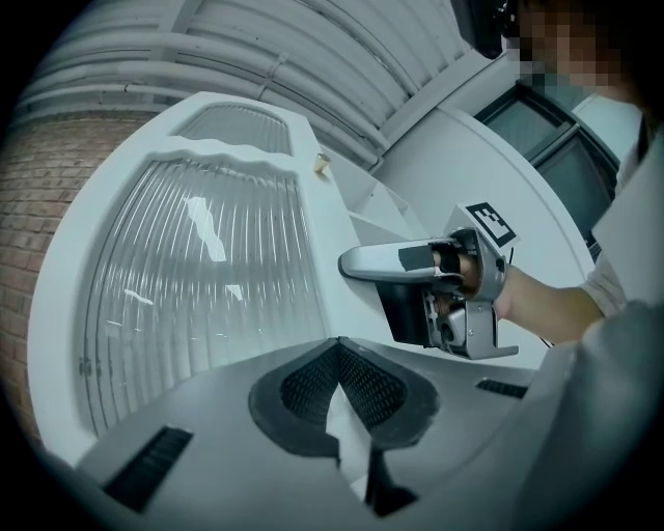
Operator: camera to pixel (435, 266) distance pls
Use mm. No need to be exact.
Robot: Approx. 110 mm.
Operator: 410 mm: is pixel (339, 123) farther than that from the camera? Yes or no?
Robot: Yes.
Operator: Of the two, pixel (457, 152) and pixel (377, 239), which is closest to the camera?
Robot: Pixel (377, 239).
Operator: depth from camera for pixel (384, 264)
Use mm. No need to be exact.
Robot: Approx. 114 mm.
Operator: how far is pixel (339, 123) from pixel (457, 152) in real life
Use mm. No need to be exact.
Robot: Approx. 880 mm.
Operator: how far away is pixel (407, 250) from the camera in this shot
Use mm. No need to be exact.
Robot: Approx. 114 mm.
